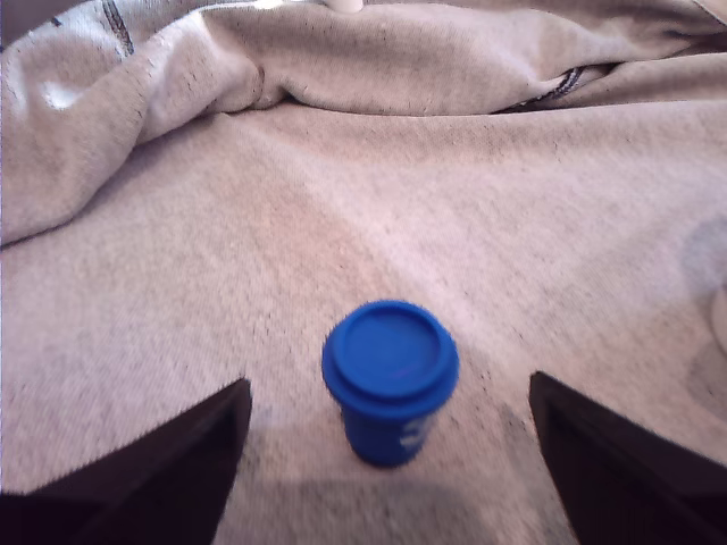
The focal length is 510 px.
- What distance separates the spot at pixel (139, 469) from the camera? Round it. Reply in plain English.
- Its depth is about 9 centimeters.
- Say the depth of the spot at pixel (191, 442). Round it. Reply in plain English.
- Approximately 10 centimeters.
- Please tell me the depth of the spot at pixel (592, 461) as seen from the camera. Round it. Reply in plain English.
- Maybe 10 centimeters.
- Say the depth of the spot at pixel (569, 479). Round it. Reply in plain English.
- Maybe 11 centimeters.
- What's the camera depth reading for the spot at pixel (708, 500)? Round it. Reply in plain English.
- 7 centimeters or so.
